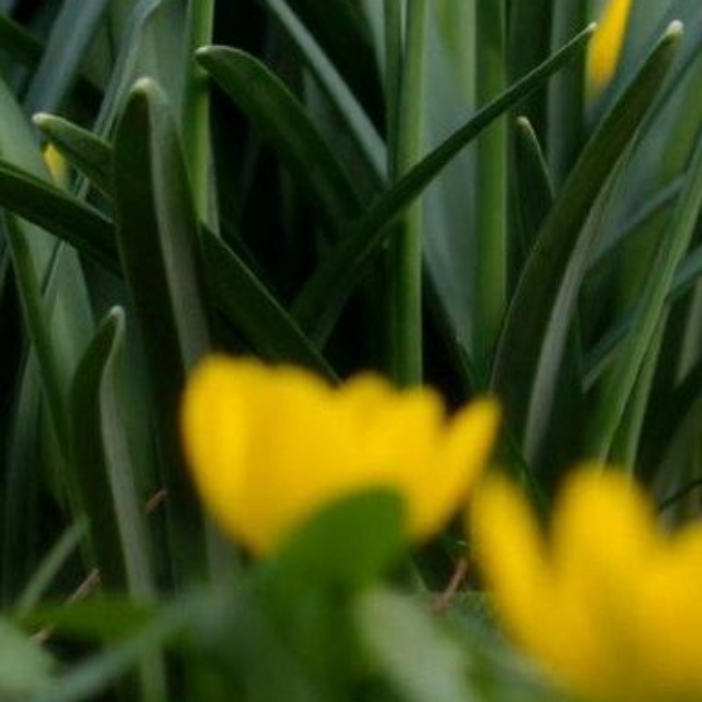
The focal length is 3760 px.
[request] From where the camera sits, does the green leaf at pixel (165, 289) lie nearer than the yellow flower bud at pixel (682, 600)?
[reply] no
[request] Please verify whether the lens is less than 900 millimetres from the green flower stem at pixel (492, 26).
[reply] yes
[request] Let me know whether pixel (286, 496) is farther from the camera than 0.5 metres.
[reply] no
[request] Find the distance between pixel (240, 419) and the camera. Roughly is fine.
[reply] 28 centimetres
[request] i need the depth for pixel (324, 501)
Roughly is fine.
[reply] 28 centimetres
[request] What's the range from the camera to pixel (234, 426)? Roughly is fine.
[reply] 28 centimetres
